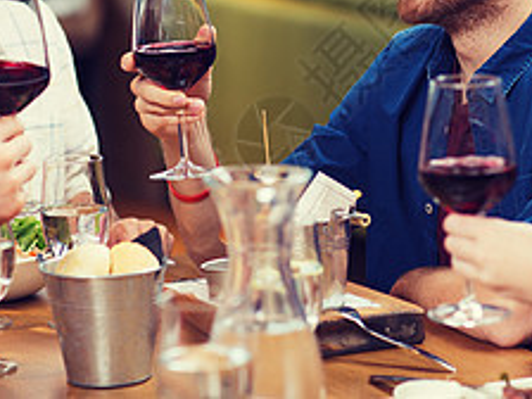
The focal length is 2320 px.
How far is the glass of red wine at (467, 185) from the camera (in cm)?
193.1
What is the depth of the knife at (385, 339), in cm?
213.7
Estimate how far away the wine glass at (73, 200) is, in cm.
220.0
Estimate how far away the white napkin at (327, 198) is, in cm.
224.8
